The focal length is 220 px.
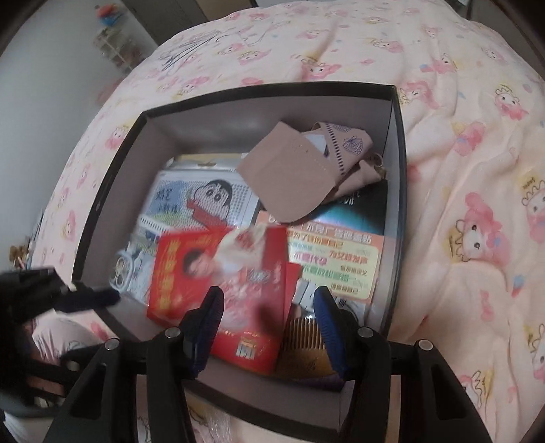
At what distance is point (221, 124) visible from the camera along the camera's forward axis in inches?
8.86

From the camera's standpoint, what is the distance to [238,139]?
24.5 cm

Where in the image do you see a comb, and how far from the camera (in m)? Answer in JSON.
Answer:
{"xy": [306, 349], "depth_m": 0.134}

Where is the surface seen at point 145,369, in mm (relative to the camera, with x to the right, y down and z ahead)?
(-48, 55, 57)

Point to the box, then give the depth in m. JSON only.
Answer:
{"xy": [107, 198], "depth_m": 0.206}

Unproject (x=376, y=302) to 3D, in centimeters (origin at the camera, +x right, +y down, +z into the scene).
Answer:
(7.2, 5.4, 12.7)

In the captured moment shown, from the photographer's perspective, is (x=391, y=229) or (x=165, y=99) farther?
(x=165, y=99)

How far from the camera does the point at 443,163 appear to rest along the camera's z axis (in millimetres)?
181

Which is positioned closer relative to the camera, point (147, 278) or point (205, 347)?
point (205, 347)

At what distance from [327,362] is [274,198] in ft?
0.455

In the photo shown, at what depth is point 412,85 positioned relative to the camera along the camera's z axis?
23.7 centimetres

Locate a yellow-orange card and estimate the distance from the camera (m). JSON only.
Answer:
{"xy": [337, 261], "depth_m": 0.157}

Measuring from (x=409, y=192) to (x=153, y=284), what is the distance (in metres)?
0.274

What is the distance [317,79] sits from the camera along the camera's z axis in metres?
0.295

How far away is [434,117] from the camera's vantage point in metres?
0.205

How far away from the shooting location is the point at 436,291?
0.145m

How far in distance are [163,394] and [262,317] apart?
0.111 metres

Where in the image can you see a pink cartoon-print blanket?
(480, 205)

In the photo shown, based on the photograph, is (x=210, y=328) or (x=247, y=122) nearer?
(x=210, y=328)

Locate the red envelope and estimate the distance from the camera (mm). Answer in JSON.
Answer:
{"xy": [235, 275], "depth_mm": 167}

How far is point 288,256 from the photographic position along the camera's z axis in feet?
0.548

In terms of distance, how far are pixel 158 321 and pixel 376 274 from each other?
19.4 cm
